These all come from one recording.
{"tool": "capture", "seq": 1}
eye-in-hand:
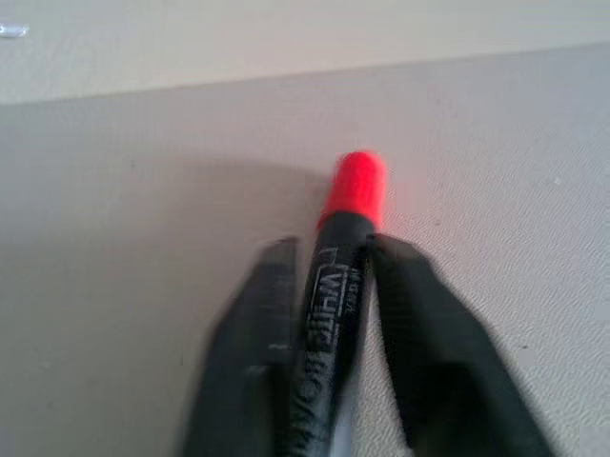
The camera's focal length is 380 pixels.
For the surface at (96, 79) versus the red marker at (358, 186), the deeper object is the surface at (96, 79).
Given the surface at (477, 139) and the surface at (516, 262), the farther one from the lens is the surface at (477, 139).
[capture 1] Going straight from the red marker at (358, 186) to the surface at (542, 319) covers 6.6 centimeters.
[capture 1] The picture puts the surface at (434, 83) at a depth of 17.3 centimeters.
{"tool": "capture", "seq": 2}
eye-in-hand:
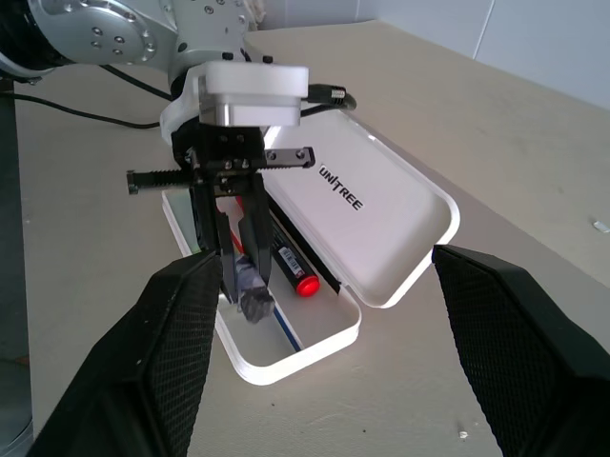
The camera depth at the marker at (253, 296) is 22.8 centimeters.
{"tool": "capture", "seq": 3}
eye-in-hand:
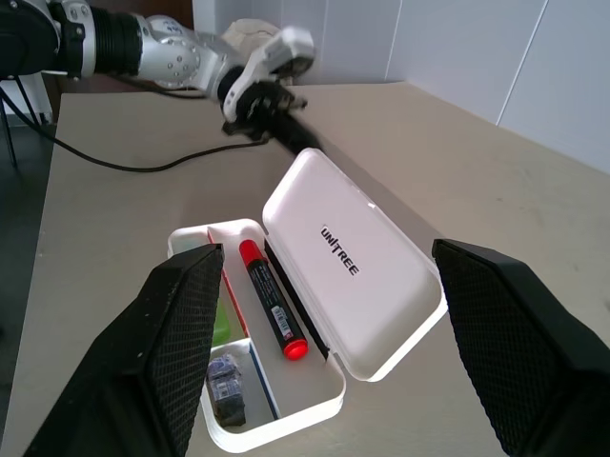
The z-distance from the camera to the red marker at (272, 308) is 28.9 centimeters.
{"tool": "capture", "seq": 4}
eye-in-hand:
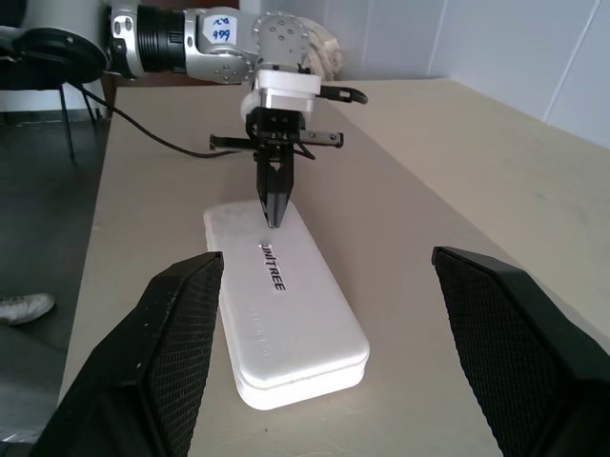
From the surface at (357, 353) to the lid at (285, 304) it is 6.1 centimeters.
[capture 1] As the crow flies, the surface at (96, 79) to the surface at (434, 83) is 15.5 centimeters.
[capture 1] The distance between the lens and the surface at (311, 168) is 14.0 centimeters.
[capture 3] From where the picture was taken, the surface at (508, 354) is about 6.9 centimeters away.
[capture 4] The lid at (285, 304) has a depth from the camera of 27.0 centimeters.
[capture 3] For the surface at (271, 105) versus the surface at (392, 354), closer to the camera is the surface at (392, 354).
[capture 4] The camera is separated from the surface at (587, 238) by 42.1 centimeters.
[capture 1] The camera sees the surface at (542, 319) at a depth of 10.7 centimeters.
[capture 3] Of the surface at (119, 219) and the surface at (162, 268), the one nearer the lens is the surface at (162, 268).
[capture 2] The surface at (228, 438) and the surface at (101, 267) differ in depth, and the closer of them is the surface at (228, 438).
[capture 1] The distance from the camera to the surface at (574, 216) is 12.9 centimeters.
